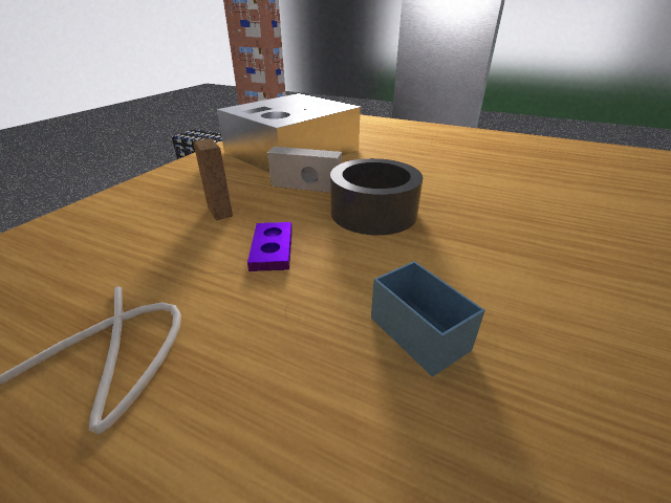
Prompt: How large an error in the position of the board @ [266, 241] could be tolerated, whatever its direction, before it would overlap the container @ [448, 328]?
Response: 9.4 centimetres

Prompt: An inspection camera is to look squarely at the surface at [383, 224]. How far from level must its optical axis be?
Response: 0°

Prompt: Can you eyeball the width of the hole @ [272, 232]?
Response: 1.9 centimetres

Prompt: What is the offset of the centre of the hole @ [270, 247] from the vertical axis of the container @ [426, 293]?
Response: 16.0 centimetres

